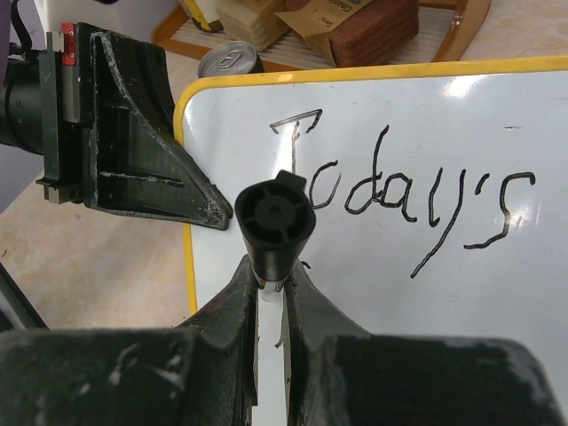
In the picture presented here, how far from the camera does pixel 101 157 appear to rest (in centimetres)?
19.8

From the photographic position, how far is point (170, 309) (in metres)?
0.367

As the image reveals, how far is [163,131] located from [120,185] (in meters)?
0.044

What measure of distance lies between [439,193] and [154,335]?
0.517 feet

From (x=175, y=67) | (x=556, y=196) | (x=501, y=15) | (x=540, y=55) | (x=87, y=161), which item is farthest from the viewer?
(x=175, y=67)

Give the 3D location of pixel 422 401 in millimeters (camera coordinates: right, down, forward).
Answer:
(14, 18, 34)

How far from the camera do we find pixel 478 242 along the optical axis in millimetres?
164

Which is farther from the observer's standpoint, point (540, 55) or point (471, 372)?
point (540, 55)

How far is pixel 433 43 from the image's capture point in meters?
0.410

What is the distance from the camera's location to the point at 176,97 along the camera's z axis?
539 mm

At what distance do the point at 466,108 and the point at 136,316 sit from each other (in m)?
0.363

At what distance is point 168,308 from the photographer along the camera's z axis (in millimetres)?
368

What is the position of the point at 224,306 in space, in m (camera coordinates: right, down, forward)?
(-0.016, 0.024, 0.092)

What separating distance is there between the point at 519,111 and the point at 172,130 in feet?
0.597

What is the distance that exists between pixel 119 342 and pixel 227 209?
0.171 m

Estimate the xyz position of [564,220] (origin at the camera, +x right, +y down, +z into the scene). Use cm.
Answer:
(12.2, 0.2, 14.9)

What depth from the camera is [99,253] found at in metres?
0.432

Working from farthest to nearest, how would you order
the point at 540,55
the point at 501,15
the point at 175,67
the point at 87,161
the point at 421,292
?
the point at 175,67
the point at 501,15
the point at 540,55
the point at 87,161
the point at 421,292

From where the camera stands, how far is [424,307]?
0.592 feet

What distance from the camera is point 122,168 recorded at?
211 mm

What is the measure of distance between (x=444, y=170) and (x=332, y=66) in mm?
332

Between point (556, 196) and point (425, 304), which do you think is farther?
point (425, 304)

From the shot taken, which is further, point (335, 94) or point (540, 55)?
point (540, 55)
